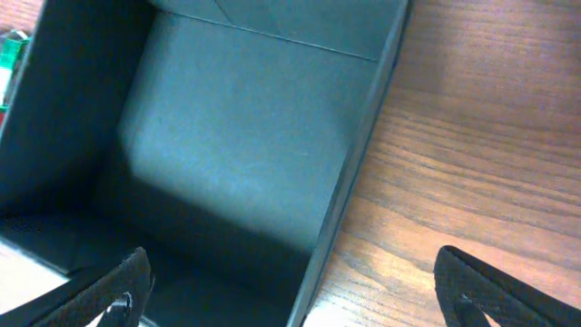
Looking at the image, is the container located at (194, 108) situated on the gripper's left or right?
left
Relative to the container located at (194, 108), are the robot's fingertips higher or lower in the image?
lower
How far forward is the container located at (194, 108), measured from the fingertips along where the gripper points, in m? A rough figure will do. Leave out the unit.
0.15
